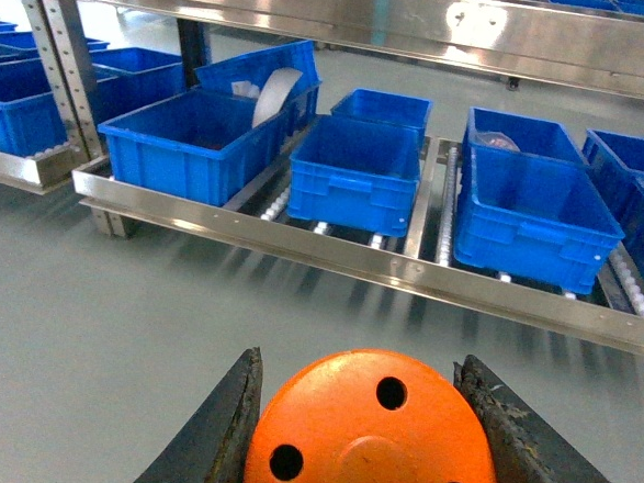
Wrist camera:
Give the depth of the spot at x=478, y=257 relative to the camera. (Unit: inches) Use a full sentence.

From where the picture was taken, the spot at x=478, y=257 is about 41.5 inches away.

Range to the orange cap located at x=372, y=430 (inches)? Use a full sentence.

The camera sees the orange cap located at x=372, y=430 at a depth of 2.9 inches.

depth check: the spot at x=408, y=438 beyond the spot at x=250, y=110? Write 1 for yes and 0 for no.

0

